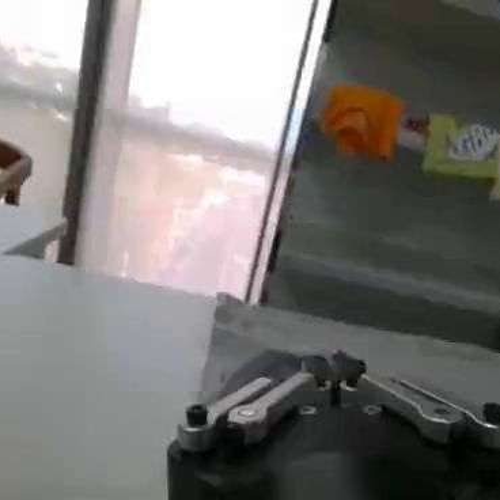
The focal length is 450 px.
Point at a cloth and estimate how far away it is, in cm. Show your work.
Pixel: (362, 113)
Edges: (322, 112), (397, 128)
Apparent span = sqrt((397 - 322)^2 + (128 - 112)^2) = 77 px
Actual span: about 18.6 cm
Distance from the camera = focal length * actual span / apparent span = 450 * 18.6 / 77 = 108.7 cm
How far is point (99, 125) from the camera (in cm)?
159.7
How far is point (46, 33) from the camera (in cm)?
152.2
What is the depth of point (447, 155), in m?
1.096
